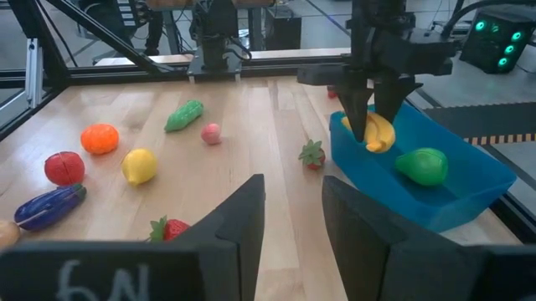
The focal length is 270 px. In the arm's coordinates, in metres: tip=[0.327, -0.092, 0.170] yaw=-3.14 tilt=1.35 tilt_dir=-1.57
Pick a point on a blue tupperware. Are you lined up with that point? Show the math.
Blue tupperware: pixel (469, 180)
Spot straight below the gripper: below the image
Gap right in the image ≈ 0.230 m
Gap up in the image ≈ 0.170 m
Image right, in the arm's axes = (cos(yaw), sin(yaw)) = (cos(-3.14), sin(-3.14)) = (-1.000, -0.002)
Image up, in the arm's axes = (-sin(yaw), cos(yaw)) = (0.002, -1.000)
Move = gap right × image right + gap up × image up = 0.230 × (-1.000, -0.002) + 0.170 × (0.002, -1.000) = (-0.230, -0.170) m
New position = tip + move = (0.327, -0.092) + (-0.230, -0.170) = (0.097, -0.262) m
Length of the move = √((-0.230)² + (-0.170)²) = 0.286 m
Lined up (within 0.02 m)? 0.286 ≥ 0.02, so no
